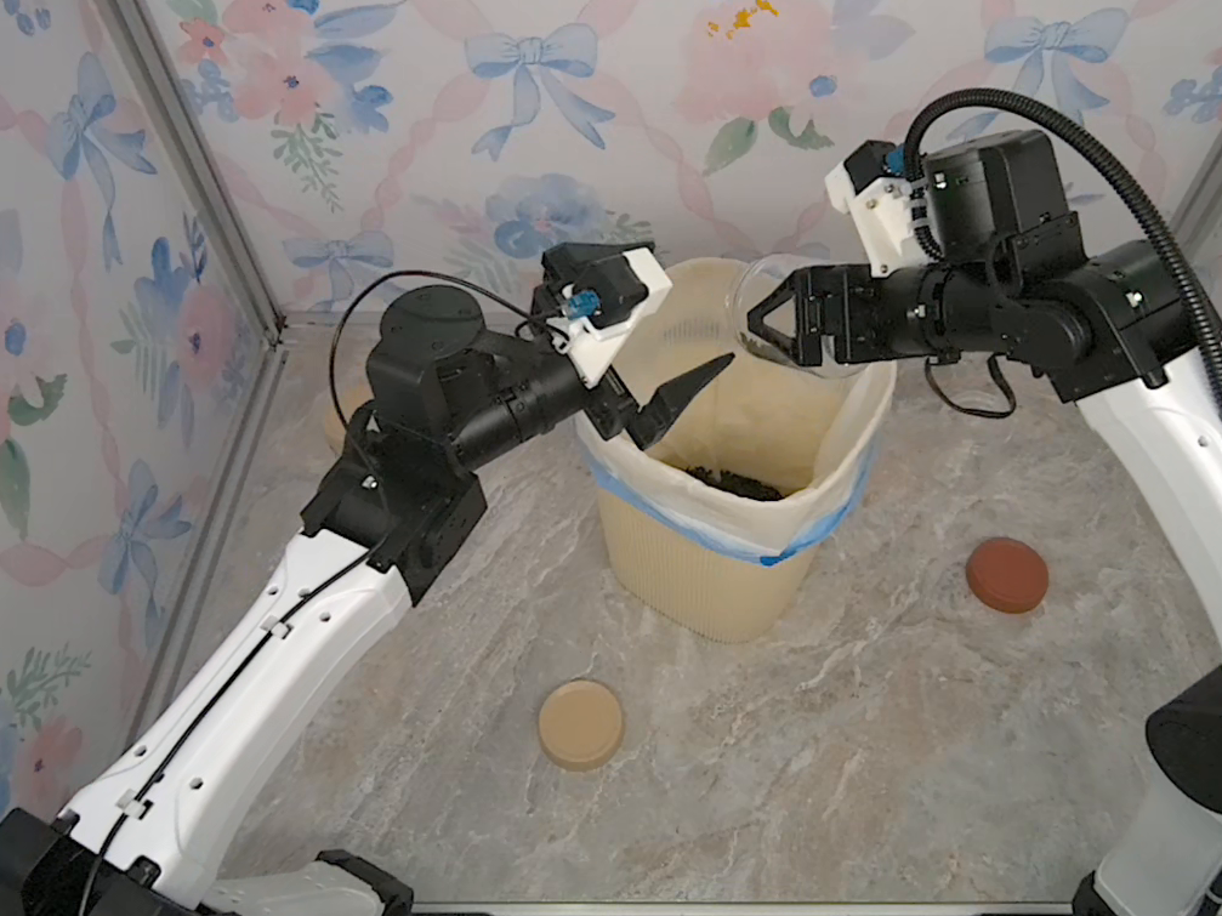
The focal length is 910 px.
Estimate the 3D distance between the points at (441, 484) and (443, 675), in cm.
43.4
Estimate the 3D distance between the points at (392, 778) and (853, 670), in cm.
46.4
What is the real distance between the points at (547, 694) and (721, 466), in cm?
32.6
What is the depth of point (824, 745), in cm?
87.6
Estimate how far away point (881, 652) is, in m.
0.940
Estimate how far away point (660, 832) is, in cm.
82.7
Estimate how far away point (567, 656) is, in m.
0.934
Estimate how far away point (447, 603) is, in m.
0.969
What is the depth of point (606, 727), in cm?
86.7
